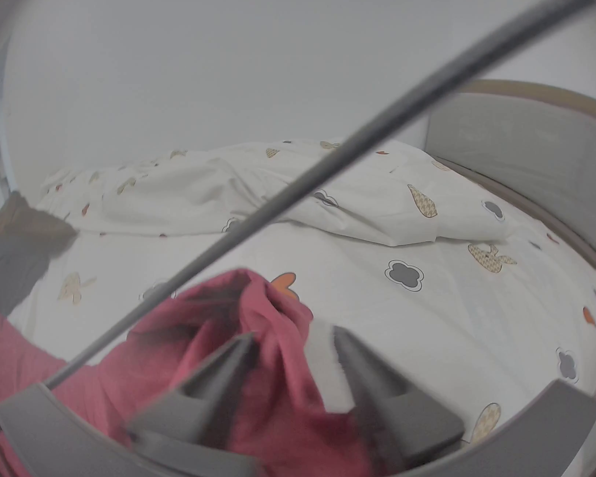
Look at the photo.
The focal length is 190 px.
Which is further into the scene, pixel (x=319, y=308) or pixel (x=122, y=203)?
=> pixel (x=122, y=203)
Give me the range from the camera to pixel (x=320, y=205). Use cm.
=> 25.2
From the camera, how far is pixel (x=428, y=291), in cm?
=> 17.2
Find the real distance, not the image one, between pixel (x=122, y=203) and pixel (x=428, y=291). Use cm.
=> 55.2
